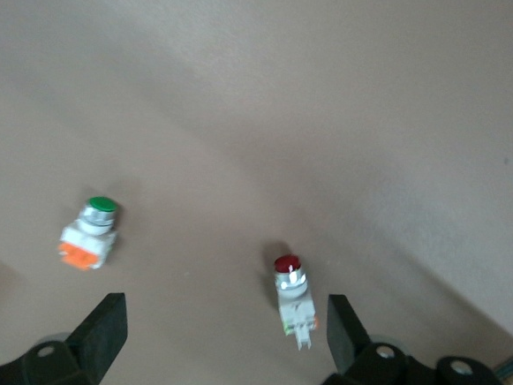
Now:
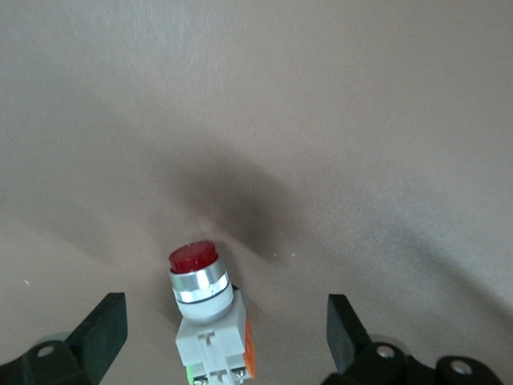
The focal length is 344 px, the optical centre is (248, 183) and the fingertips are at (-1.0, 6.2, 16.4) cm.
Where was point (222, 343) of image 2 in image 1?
[303, 309]
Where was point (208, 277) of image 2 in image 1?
[297, 275]
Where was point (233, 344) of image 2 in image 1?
[309, 309]
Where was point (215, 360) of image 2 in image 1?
[299, 317]
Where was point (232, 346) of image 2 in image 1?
[309, 310]
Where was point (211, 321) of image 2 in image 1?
[297, 298]
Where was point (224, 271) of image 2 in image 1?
[303, 271]
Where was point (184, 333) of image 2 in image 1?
[283, 303]
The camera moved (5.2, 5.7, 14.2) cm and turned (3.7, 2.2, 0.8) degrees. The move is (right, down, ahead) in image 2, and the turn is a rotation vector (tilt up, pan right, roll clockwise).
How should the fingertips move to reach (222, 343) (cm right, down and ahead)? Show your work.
Match in image 1: (303, 309)
Lens distortion: small
Corrected for the turn = (303, 309) rotated by (-3.7, -2.2, -0.8) degrees = (293, 333)
Shift in x = 293 − 222 = 71 px
Pixels from centre = 293 − 248 = 45 px
Depth = (focal length × move right − pixels from centre × move ahead) ÷ shift = (344 × 5.2 − 45 × 14.2) ÷ 71 = (1788.8 − 639) ÷ 71 = 1149.8 ÷ 71 = 16.2 cm
Right of the camera = (x − centre x) × depth ÷ focal length = (222 − 248) × 16.2 ÷ 344 = -1.2 cm
Down from the camera = (y − centre y) × depth ÷ focal length = (343 − 183) × 16.2 ÷ 344 = 7.5 cm
Offset = (right, down, depth) − fingertips = (-1.2, 7.5, 16.2) − (-1.0, 6.2, 16.4) = (-0.2, 1.3, -0.2) cm
Between the fingers? maybe
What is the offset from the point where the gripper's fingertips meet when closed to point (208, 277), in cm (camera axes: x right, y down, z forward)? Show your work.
Match in image 1: (297, 275)
Lens distortion: small
Corrected for the turn = (297, 275) rotated by (-3.7, -2.2, -0.8) degrees = (286, 298)
Shift in x = 286 − 208 = 78 px
Pixels from centre = 286 − 248 = 38 px
Depth = (focal length × move right − pixels from centre × move ahead) ÷ shift = (344 × 5.2 − 38 × 14.2) ÷ 78 = (1788.8 − 539.6) ÷ 78 = 1249.2 ÷ 78 = 16.0 cm
Right of the camera = (x − centre x) × depth ÷ focal length = (208 − 248) × 16.0 ÷ 344 = -1.9 cm
Down from the camera = (y − centre y) × depth ÷ focal length = (277 − 183) × 16.0 ÷ 344 = 4.4 cm
Offset = (right, down, depth) − fingertips = (-1.9, 4.4, 16.0) − (-1.0, 6.2, 16.4) = (-0.9, -1.8, -0.4) cm
Between the fingers? no
